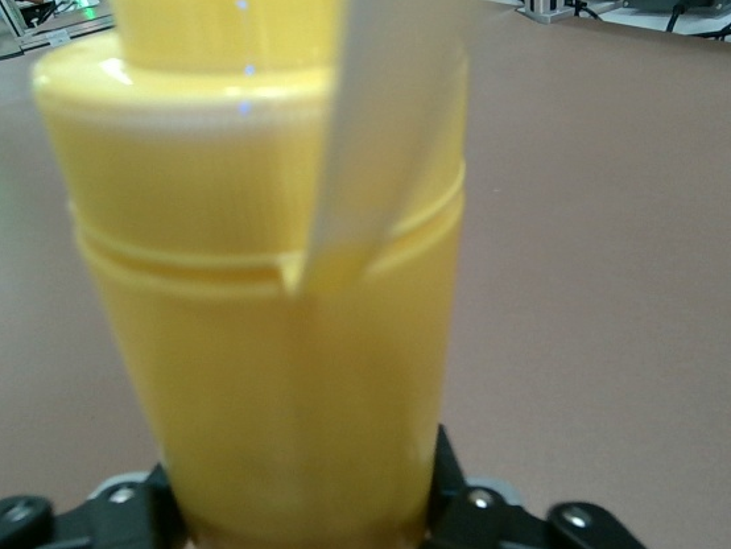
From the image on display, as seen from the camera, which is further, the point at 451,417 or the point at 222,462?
the point at 451,417

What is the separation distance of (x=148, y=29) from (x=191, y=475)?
0.263 feet

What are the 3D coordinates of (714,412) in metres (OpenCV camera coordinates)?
(0.129, 0.051, 0.192)

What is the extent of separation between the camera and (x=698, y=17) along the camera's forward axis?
1.865 ft

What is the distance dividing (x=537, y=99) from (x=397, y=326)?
43.7 centimetres

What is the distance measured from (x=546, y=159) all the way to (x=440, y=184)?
1.044ft

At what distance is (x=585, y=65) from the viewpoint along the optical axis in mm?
510

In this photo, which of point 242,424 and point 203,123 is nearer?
point 203,123

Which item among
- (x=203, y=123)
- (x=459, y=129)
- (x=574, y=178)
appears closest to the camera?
(x=203, y=123)

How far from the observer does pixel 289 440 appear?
8.9 cm

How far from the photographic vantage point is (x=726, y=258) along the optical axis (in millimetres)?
254

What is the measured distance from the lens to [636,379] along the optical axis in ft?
0.686

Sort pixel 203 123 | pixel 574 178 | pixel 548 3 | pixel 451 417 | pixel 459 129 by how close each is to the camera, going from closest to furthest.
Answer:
pixel 203 123 < pixel 459 129 < pixel 451 417 < pixel 574 178 < pixel 548 3

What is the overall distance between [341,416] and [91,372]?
0.240 metres

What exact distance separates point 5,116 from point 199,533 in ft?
3.245

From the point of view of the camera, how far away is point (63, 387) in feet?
0.888

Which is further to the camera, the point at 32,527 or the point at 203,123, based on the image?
the point at 32,527

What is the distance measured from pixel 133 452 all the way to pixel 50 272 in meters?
0.216

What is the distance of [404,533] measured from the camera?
118mm

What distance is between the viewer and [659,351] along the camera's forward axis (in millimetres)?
218

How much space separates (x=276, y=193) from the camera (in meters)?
0.067

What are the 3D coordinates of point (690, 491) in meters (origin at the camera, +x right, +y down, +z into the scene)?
(0.107, 0.072, 0.171)

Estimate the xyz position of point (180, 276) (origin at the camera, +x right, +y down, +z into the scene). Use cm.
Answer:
(-2.7, 0.0, 7.2)
